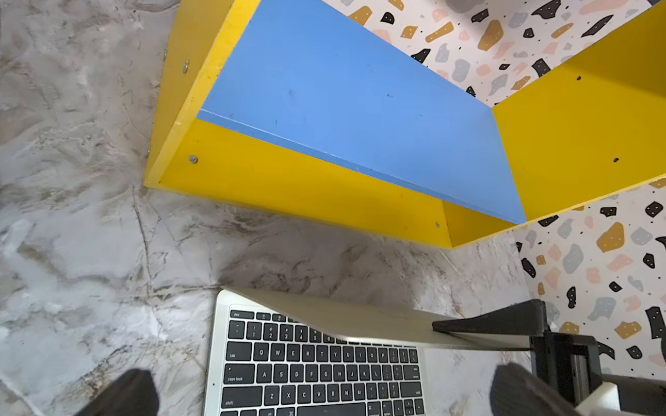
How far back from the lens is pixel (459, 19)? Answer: 22.7 in
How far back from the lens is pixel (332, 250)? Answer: 18.5 in
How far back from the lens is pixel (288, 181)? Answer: 17.7 in
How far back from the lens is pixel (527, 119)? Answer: 21.4 in
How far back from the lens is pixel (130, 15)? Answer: 15.7 in
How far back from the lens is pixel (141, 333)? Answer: 12.1 in
